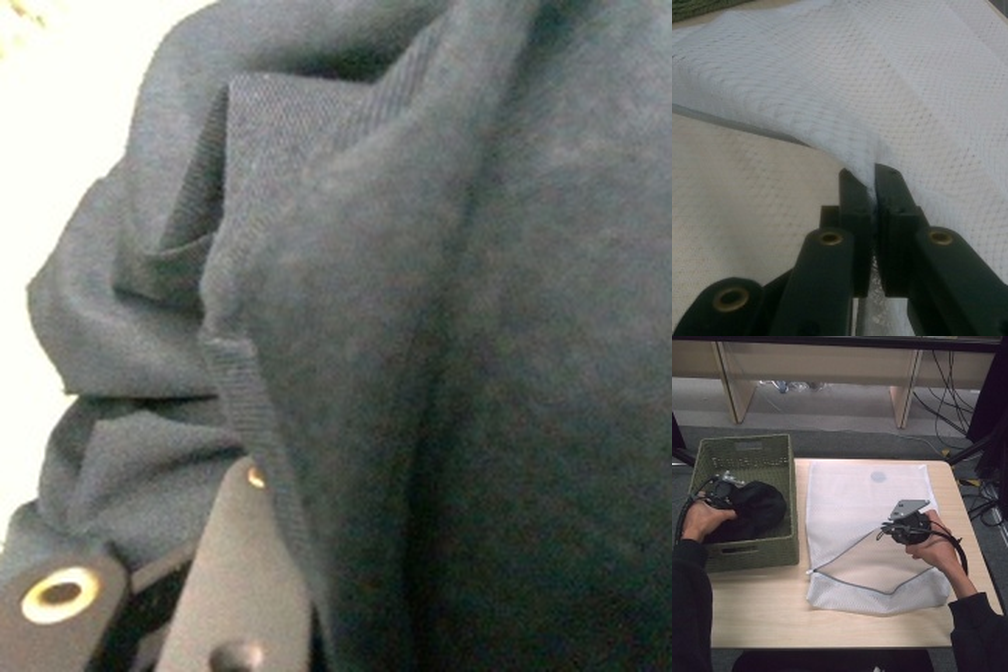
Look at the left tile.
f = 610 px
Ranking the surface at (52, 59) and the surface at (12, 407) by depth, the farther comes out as the surface at (52, 59).
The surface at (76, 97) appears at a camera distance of 9.2 inches.
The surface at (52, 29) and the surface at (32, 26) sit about 0.3 inches from each other.
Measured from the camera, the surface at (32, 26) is 9.7 inches away.
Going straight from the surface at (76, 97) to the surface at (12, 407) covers 4.8 inches.
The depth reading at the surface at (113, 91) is 9.1 inches.
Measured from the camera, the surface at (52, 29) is 9.7 inches away.
